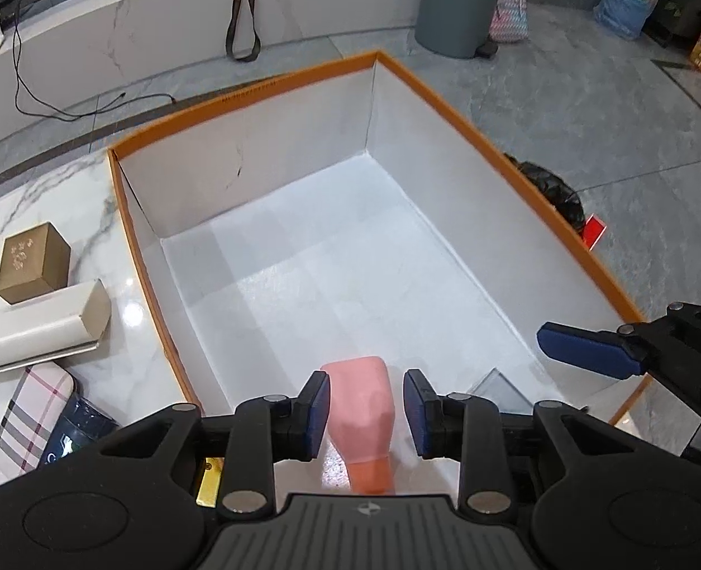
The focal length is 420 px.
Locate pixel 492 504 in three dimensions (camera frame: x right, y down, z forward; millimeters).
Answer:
(23, 36, 59)

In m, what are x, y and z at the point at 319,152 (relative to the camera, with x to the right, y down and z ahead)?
(-0.027, -0.112, 0.343)

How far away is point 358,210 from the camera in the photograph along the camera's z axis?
344 mm

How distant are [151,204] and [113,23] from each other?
105.8 cm

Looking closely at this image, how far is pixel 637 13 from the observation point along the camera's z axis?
1.33 metres

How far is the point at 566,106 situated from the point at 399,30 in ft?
2.03

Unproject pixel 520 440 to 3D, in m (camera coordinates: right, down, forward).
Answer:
(0.039, 0.036, 0.087)

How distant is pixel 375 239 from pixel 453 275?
0.224 ft

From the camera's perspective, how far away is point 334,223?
1.106ft

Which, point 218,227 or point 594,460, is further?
point 218,227

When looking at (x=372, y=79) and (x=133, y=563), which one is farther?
(x=372, y=79)

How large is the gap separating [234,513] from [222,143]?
0.27 m

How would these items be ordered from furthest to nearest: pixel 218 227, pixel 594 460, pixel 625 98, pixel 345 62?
pixel 625 98
pixel 218 227
pixel 345 62
pixel 594 460

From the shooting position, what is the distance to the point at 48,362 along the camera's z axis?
254 mm

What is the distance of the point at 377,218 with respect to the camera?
0.34 metres

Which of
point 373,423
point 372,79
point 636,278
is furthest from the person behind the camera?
point 636,278

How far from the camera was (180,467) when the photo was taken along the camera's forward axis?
73 millimetres

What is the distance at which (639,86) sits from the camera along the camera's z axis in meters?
1.24

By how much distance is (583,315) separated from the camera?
0.742 feet

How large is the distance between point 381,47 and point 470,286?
1.15 metres

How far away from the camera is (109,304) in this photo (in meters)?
0.29

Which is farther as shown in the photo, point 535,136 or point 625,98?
point 625,98

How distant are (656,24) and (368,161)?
2347 mm
